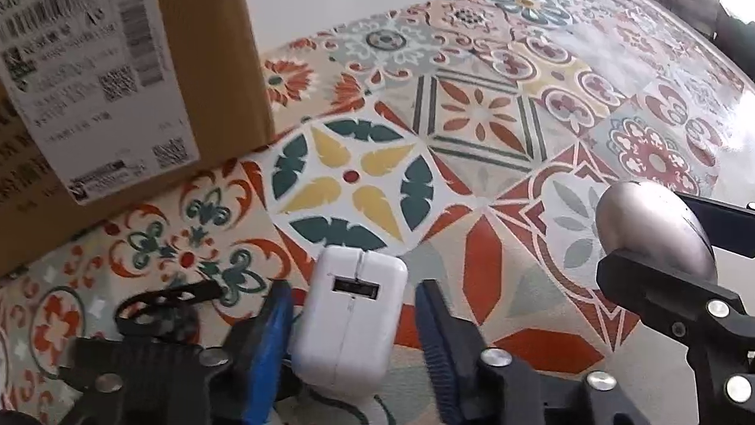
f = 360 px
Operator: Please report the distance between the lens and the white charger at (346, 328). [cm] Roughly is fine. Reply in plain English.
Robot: The distance from the camera to the white charger at (346, 328) is 10 centimetres.
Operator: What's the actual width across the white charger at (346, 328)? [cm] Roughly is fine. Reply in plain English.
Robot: To grasp the white charger at (346, 328), the gripper must open about 3 centimetres.
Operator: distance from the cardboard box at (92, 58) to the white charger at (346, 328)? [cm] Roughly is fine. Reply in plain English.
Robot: The cardboard box at (92, 58) and the white charger at (346, 328) are 14 centimetres apart.
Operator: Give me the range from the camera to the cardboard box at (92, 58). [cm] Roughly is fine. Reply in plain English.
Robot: From the lens, the cardboard box at (92, 58) is about 11 centimetres away.
